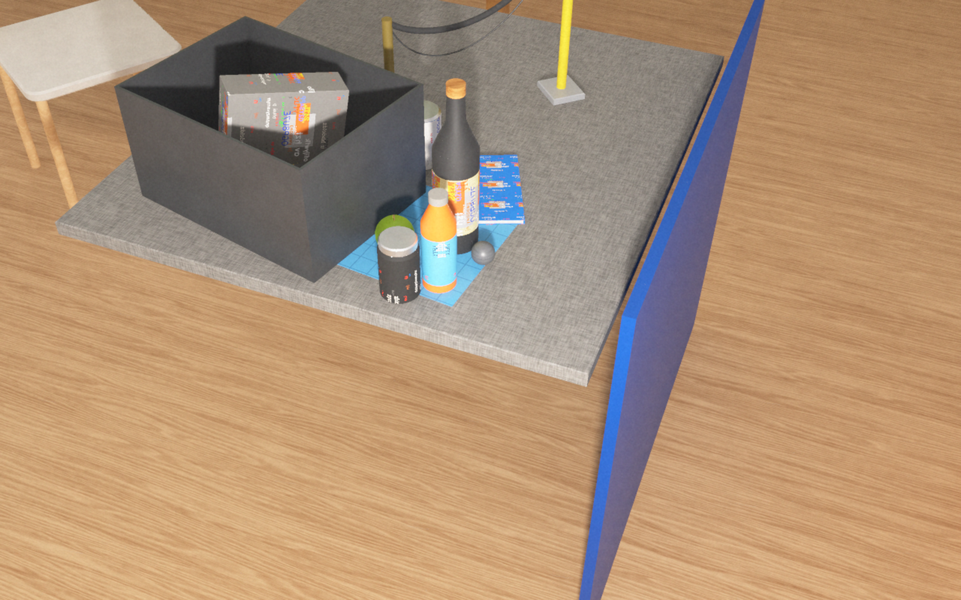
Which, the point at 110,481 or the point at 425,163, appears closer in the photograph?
the point at 425,163

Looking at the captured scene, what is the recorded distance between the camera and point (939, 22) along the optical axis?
4.012 metres

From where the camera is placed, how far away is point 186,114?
5.924 feet

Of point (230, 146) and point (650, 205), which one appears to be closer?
point (230, 146)

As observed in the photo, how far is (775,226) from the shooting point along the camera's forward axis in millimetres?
3046

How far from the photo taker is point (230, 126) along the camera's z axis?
1622 millimetres

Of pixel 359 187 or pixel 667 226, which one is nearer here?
pixel 667 226

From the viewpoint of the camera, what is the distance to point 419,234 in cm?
173.4

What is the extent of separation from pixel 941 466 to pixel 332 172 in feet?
5.418

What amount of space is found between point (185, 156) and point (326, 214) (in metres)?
0.263

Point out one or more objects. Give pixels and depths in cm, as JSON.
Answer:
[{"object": "jar", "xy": [399, 265], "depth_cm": 154.4}, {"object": "bottle", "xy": [438, 244], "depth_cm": 155.7}]

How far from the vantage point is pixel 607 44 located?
222.9cm

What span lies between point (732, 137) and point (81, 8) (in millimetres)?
1960

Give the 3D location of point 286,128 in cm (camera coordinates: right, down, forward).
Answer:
(-31.7, -28.0, 166.6)

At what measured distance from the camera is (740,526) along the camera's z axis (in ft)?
7.398

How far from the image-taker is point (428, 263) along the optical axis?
159.0 centimetres

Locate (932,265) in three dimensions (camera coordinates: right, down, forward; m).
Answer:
(1.294, -0.098, 2.923)

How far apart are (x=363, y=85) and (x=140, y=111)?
14.51 inches
